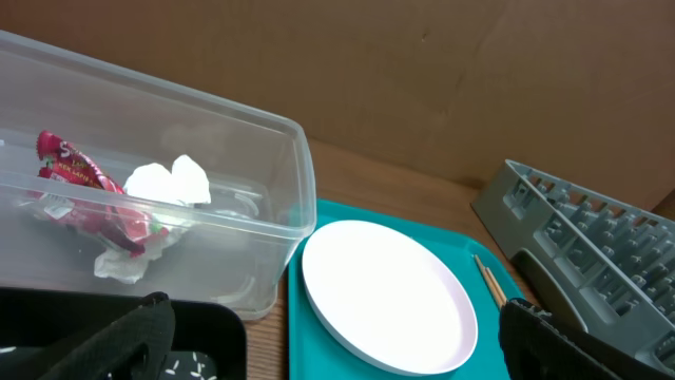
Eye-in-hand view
Is the small plate at pixel (x=390, y=301) located at the right of the gripper, in this picture?
Answer: Yes
Is the gripper more to the left than the red snack wrapper at pixel (x=71, y=168) is?
Answer: No
If the gripper moves 40 centimeters in the direction it points, is it still short of the small plate at pixel (x=390, y=301), or not?
Answer: No
How far ahead of the fingertips is the red snack wrapper at pixel (x=71, y=168), measured along the gripper's pointing direction?
Answer: 17.1 centimeters
